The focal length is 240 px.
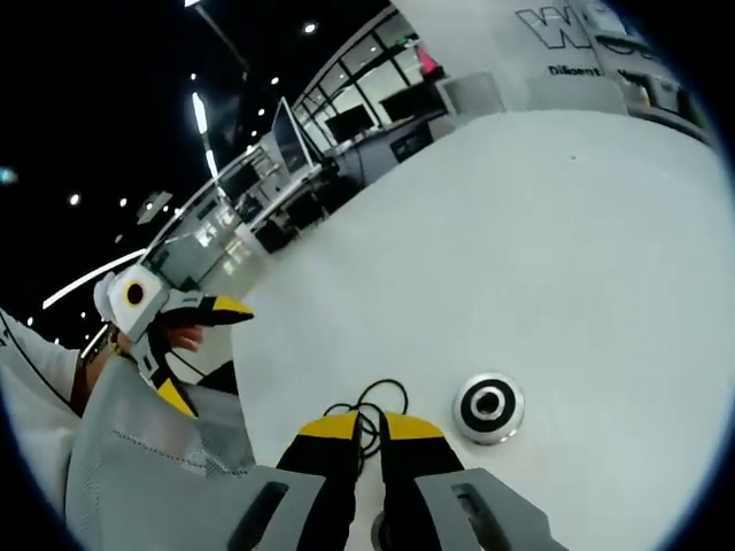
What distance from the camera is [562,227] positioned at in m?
0.182

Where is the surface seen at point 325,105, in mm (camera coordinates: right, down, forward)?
(-861, -3633, 3585)

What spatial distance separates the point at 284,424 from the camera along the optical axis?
0.640ft

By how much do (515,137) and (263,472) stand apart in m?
0.678

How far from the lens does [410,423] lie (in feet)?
0.291

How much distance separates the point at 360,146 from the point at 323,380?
2.259m

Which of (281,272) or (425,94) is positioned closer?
(281,272)

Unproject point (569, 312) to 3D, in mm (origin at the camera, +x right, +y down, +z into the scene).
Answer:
(143, 14, 131)

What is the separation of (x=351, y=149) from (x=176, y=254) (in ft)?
13.945

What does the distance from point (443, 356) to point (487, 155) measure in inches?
17.56

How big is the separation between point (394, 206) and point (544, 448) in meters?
0.413

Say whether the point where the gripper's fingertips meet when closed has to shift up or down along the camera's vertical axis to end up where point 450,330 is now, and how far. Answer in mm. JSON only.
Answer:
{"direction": "up", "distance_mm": 33}

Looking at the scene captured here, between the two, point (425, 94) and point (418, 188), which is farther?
point (425, 94)

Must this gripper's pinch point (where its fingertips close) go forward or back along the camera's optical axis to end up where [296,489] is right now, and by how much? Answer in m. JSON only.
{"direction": "back", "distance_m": 0.081}

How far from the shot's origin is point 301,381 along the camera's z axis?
8.84 inches

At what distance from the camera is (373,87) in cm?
281.1

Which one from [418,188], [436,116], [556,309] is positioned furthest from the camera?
[436,116]

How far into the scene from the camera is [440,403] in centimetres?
14.4

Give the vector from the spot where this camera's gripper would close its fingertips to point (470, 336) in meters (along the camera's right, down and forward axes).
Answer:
(0.070, -0.029, 0.042)

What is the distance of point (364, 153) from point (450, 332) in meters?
2.247

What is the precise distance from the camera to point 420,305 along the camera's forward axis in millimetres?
216

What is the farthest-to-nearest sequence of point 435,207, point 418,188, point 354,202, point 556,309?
point 354,202
point 418,188
point 435,207
point 556,309

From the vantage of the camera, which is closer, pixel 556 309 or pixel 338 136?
pixel 556 309

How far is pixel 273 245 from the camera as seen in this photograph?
3745mm

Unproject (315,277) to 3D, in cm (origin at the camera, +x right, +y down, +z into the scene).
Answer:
(-8.6, -2.5, 37.2)

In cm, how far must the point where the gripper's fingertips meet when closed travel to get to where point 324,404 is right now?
8.6

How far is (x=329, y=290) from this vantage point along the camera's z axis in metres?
0.320
